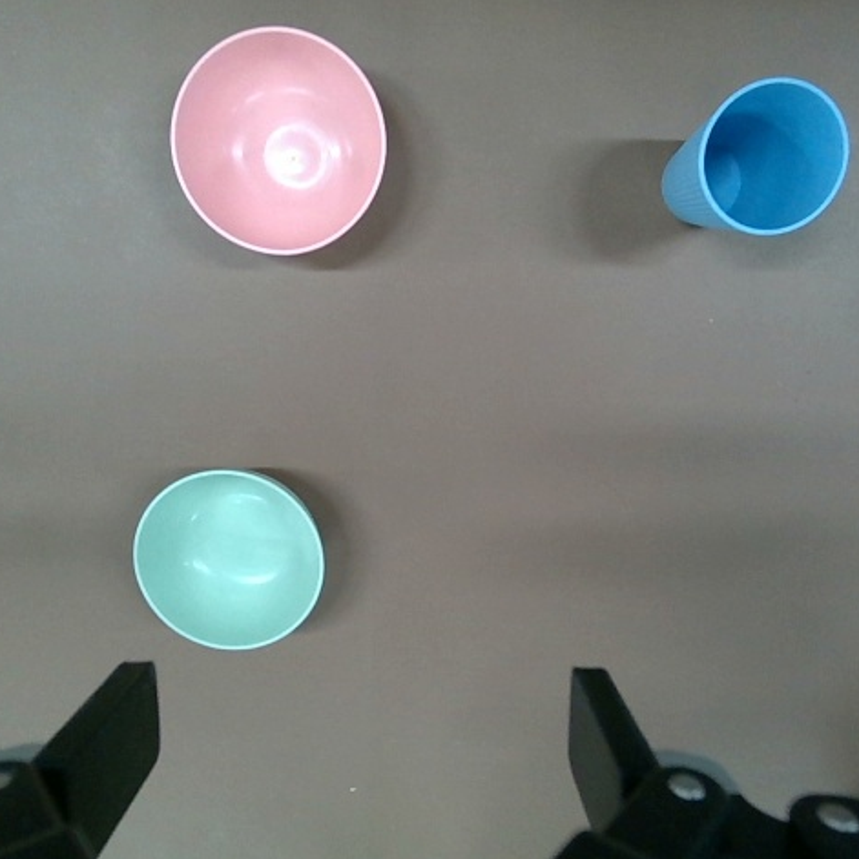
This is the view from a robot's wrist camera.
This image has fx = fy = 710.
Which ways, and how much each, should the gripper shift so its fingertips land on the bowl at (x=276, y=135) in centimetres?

Left: 8.2 cm; up: 21.9 cm; forward: 34.3 cm

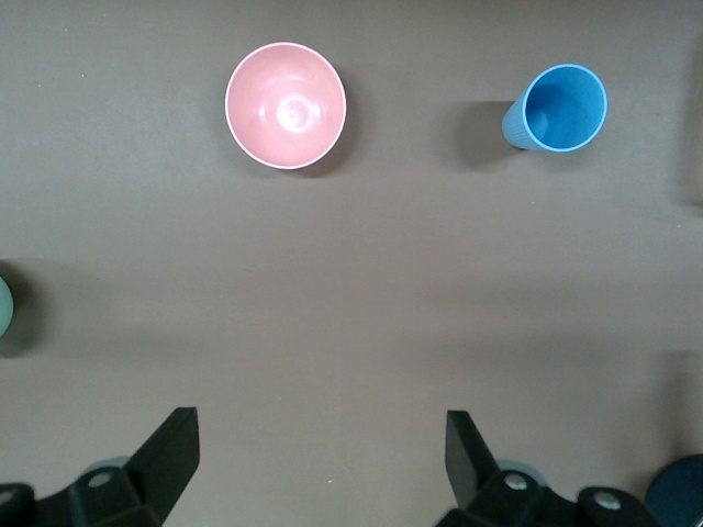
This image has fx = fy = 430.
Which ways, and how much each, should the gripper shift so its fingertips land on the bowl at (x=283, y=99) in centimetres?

Left: 7.0 cm; up: 21.8 cm; forward: 37.5 cm

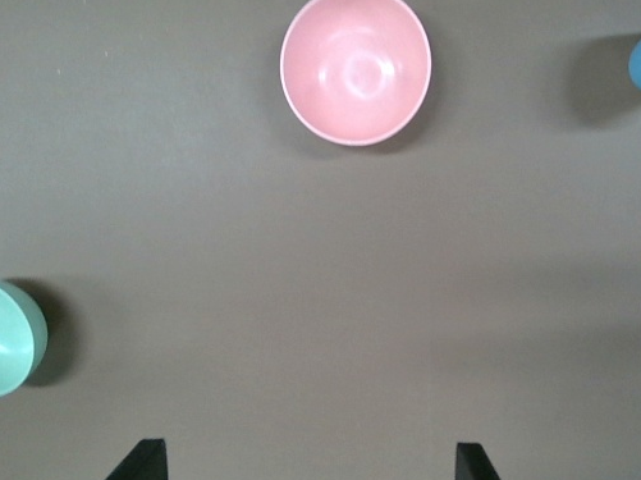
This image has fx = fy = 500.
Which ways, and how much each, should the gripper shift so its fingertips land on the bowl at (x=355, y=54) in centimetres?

Right: 2.0 cm; up: 23.3 cm; forward: 34.2 cm

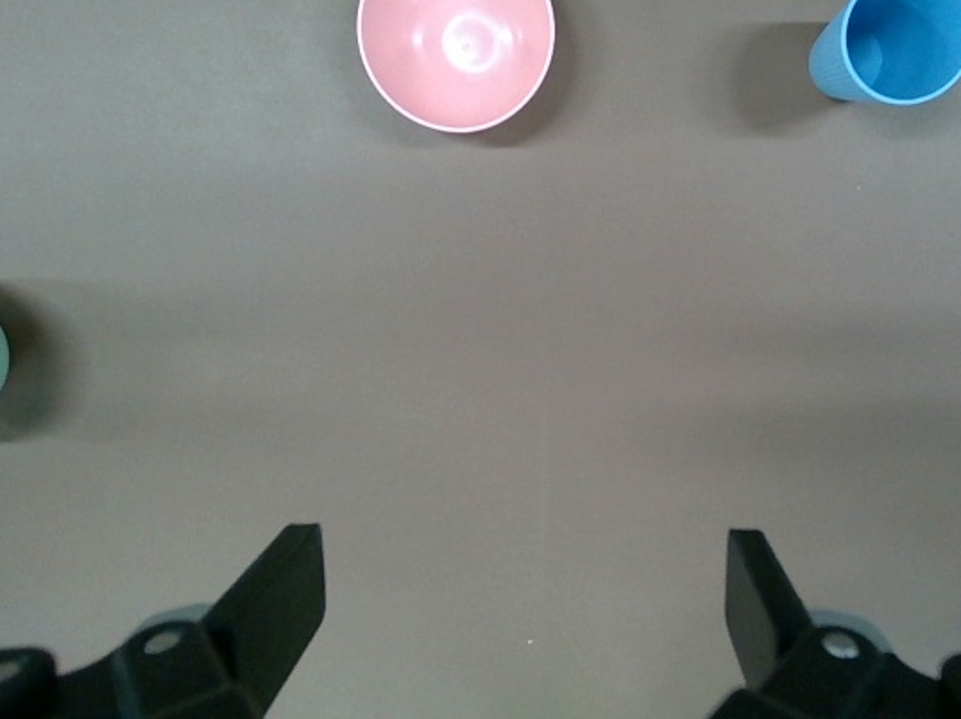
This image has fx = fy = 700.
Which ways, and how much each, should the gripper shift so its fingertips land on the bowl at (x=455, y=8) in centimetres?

Left: 7.5 cm; up: 22.7 cm; forward: 37.2 cm

